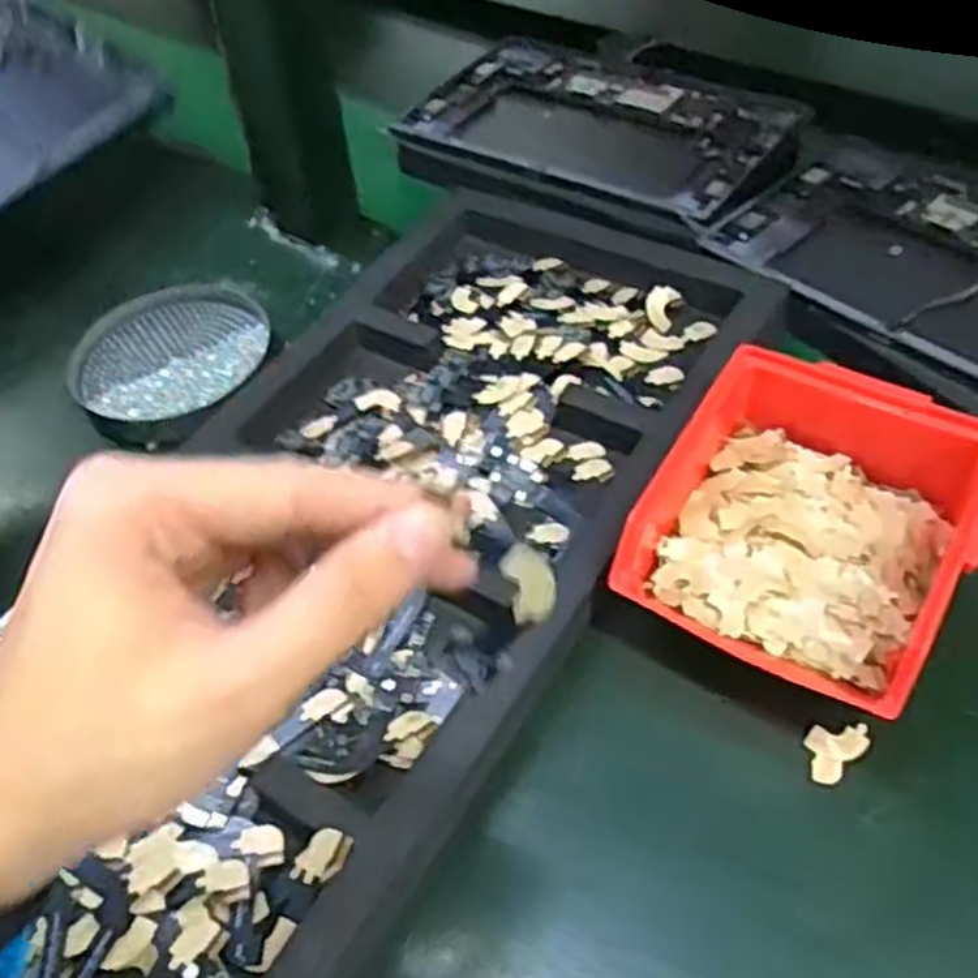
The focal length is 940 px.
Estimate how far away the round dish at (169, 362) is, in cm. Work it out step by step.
Opposite edges: (68, 388), (269, 321)
Actual span ≈ 12.8 cm
Apparent span = √((269 - 68)² + (388 - 321)²) = 212 px
Depth = focal length · actual span / apparent span = 940 · 12.8 / 212 = 56.8 cm
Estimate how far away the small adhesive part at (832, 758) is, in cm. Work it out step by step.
Opposite edges: (802, 743), (871, 743)
Actual span ≈ 2.8 cm
Apparent span = 871 - 802 = 69 px
Depth = focal length · actual span / apparent span = 940 · 2.8 / 69 = 38.1 cm
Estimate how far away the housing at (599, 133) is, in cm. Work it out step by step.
Opposite edges: (431, 92), (787, 174)
Actual span ≈ 26.4 cm
Apparent span = √((787 - 431)² + (174 - 92)²) = 365 px
Depth = focal length · actual span / apparent span = 940 · 26.4 / 365 = 68.0 cm
